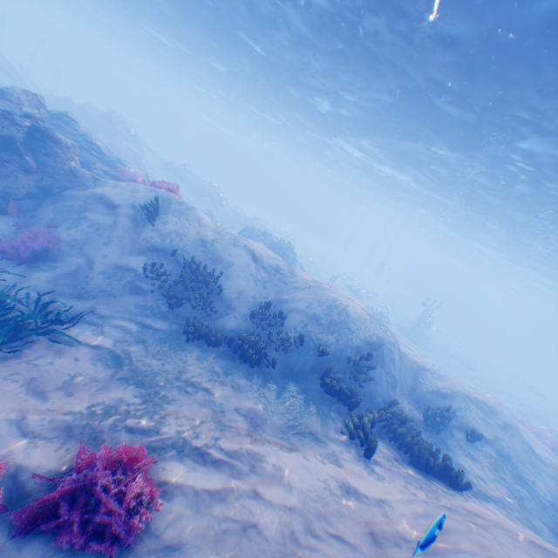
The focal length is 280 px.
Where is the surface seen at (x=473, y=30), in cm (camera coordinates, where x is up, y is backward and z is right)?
(776, -873, 609)

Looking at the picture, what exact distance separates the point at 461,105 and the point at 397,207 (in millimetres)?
34821

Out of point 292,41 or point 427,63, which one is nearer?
point 427,63

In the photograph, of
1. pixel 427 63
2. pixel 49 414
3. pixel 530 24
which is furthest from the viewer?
pixel 427 63

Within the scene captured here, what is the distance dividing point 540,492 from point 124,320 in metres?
14.6

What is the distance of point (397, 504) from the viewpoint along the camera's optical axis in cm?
522

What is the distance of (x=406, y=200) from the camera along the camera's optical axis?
120 ft

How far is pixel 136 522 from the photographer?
3.56 metres

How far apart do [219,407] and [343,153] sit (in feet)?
103

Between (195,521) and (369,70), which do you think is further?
(369,70)

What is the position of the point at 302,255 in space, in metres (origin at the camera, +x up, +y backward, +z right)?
(3.23, -37.59, 3.11)

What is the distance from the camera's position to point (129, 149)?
26562mm

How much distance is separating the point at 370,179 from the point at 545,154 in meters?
24.4

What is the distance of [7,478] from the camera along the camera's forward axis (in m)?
3.81

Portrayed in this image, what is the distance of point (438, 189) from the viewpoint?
989 inches

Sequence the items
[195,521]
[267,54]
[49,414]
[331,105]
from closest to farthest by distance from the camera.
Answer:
[195,521]
[49,414]
[267,54]
[331,105]

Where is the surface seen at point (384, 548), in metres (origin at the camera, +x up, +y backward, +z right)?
(-4.08, -4.21, 1.60)

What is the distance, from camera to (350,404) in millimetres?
8094

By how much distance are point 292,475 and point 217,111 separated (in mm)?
58284

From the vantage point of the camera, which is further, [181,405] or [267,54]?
[267,54]

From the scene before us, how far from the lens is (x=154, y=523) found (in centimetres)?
373

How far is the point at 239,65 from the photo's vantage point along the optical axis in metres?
22.8

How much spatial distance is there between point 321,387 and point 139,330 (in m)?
5.69
